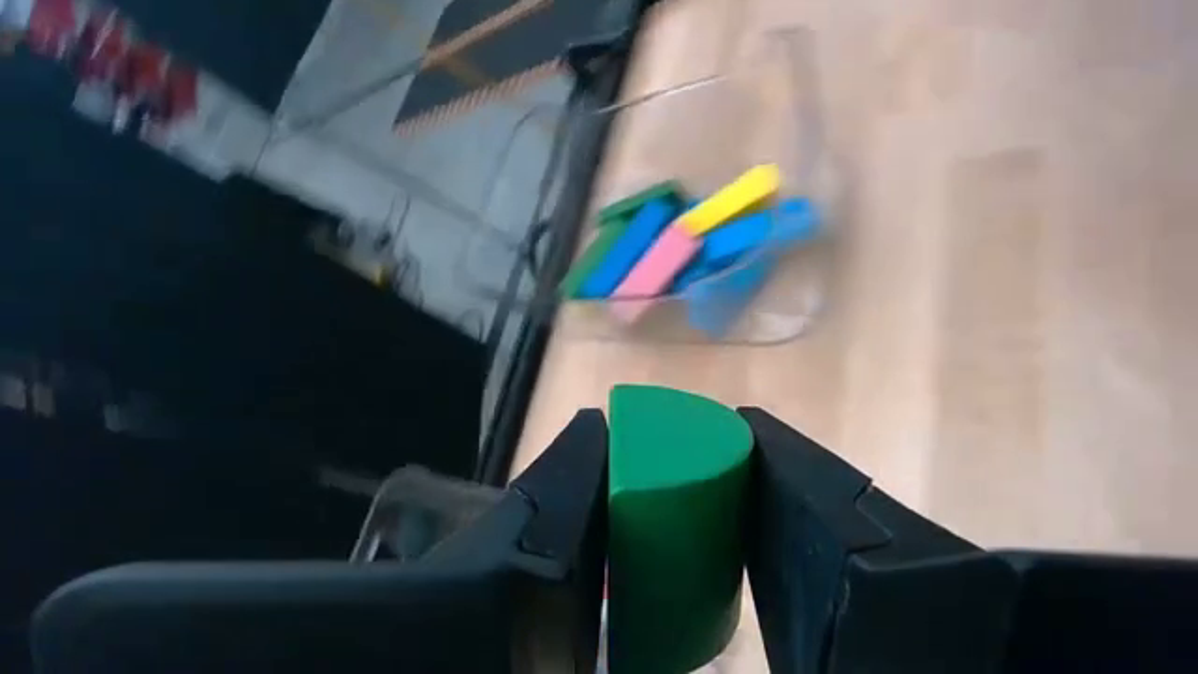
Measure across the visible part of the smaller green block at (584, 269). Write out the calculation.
True size ≈ 7.6 cm
Opposite edges: (566, 297), (618, 219)
Size in the image = sqrt((618 - 566)^2 + (297 - 219)^2) = 94 px
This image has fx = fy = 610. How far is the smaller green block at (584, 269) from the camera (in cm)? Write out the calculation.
Distance from the camera = focal length * true size / size in the image = 610 * 7.6 / 94 = 49.3 cm
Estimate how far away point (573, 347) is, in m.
0.508
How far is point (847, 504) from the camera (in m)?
0.070
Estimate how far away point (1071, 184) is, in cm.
32.5
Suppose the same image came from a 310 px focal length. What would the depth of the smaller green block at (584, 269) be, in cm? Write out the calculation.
Distance from the camera = focal length * true size / size in the image = 310 * 7.6 / 94 = 25.1 cm
